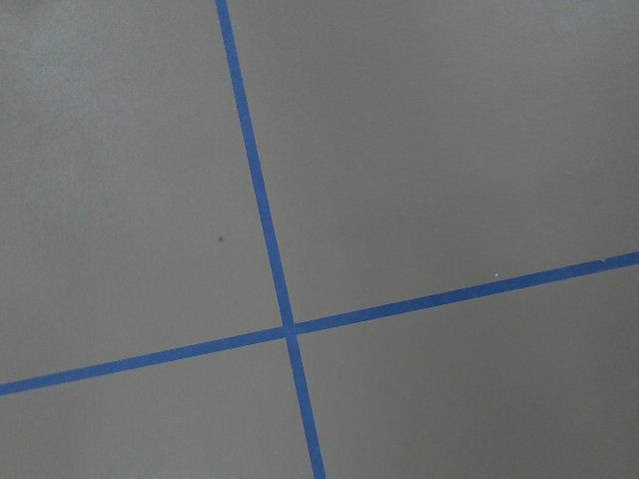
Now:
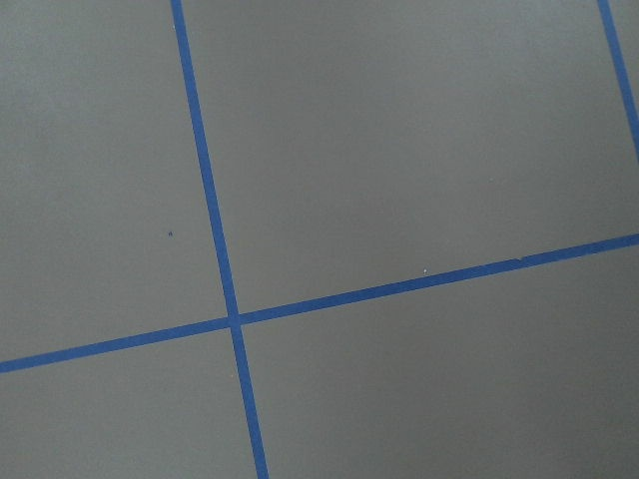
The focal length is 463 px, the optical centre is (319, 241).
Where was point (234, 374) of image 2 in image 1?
[291, 387]
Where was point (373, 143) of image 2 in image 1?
[435, 136]
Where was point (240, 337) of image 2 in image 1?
[296, 348]
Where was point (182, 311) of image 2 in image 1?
[235, 321]
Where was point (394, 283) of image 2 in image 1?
[462, 289]
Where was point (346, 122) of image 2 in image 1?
[405, 115]
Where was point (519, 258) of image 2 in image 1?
[602, 259]
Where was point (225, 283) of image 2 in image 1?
[279, 291]
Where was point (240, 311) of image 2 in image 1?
[295, 320]
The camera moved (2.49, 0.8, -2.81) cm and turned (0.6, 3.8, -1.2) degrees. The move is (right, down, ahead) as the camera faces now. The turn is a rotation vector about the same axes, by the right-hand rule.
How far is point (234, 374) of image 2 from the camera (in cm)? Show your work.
Match in image 1: (291, 387)
Lens distortion: small
With the camera's turn undone = (291, 387) rotated by (-0.6, -3.8, 1.2) degrees = (257, 392)
Parallax in x = 257 - 234 = 23 px
Pixels from centre = 257 - 319 = -62 px
Depth = (focal length · move right - pixels from centre · move ahead) / parallax = (463 · 2.49 - (-62) · (-2.81)) / 23 = (1152.87 - 174.22) / 23 = 978.65 / 23 = 42.5 cm
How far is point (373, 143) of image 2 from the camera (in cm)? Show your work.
Match in image 1: (435, 136)
Lens distortion: small
With the camera's turn undone = (435, 136) rotated by (-0.6, -3.8, 1.2) degrees = (405, 145)
Parallax in x = 405 - 373 = 32 px
Pixels from centre = 405 - 319 = 86 px
Depth = (focal length · move right - pixels from centre · move ahead) / parallax = (463 · 2.49 - 86 · (-2.81)) / 32 = (1152.87 - (-241.66)) / 32 = 1394.53 / 32 = 43.6 cm
